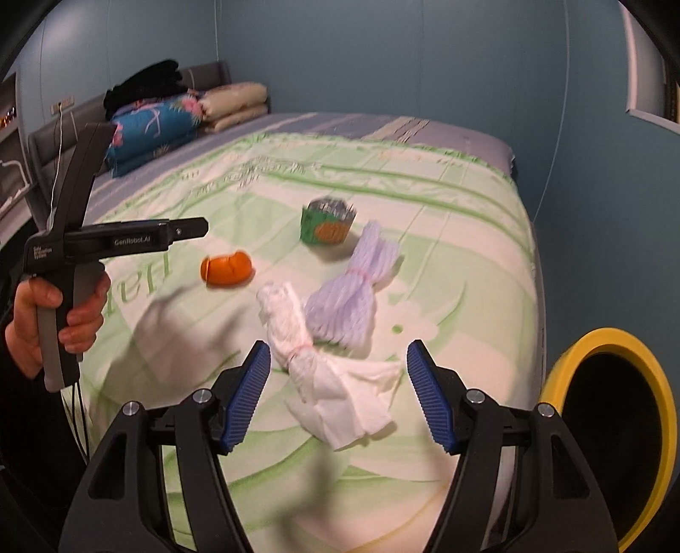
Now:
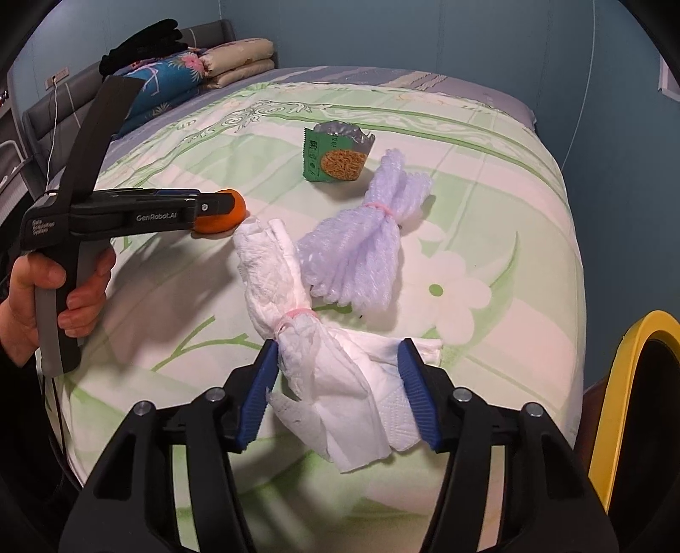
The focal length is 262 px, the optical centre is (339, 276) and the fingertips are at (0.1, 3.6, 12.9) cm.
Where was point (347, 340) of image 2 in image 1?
[335, 363]
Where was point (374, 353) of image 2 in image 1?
[354, 371]
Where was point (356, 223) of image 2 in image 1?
[344, 287]
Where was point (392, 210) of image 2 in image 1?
[369, 275]
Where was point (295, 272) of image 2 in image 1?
[301, 320]
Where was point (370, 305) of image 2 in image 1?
[352, 343]
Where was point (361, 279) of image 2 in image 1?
[347, 326]
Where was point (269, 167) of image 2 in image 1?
[271, 229]
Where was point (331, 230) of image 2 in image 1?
[328, 294]
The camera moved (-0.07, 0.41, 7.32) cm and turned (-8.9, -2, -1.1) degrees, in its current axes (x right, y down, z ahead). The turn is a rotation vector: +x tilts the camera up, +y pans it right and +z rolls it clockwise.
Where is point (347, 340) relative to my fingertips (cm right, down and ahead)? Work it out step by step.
In image 1: (335, 363)
Lens distortion: too large to triangulate
Depth ≈ 12.2 cm
Right of the camera = (x − centre x) × depth ÷ focal length = (347 − 339) × 12.2 ÷ 262 = 0.4 cm
Down from the camera = (y − centre y) × depth ÷ focal length = (340 − 276) × 12.2 ÷ 262 = 3.0 cm
Offset = (right, down, depth) − fingertips = (0.4, 3.0, 12.2) − (0.1, 3.6, 12.9) = (0.3, -0.6, -0.7) cm
Between the fingers? yes
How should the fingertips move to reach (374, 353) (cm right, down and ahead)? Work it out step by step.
In image 1: (354, 371)
Lens distortion: too large to triangulate
Depth ≈ 12.1 cm
Right of the camera ≈ 1.7 cm
Down from the camera ≈ 3.7 cm
Offset = (right, down, depth) − fingertips = (1.7, 3.7, 12.1) − (0.1, 3.6, 12.9) = (1.6, 0.1, -0.8) cm
Between the fingers? yes
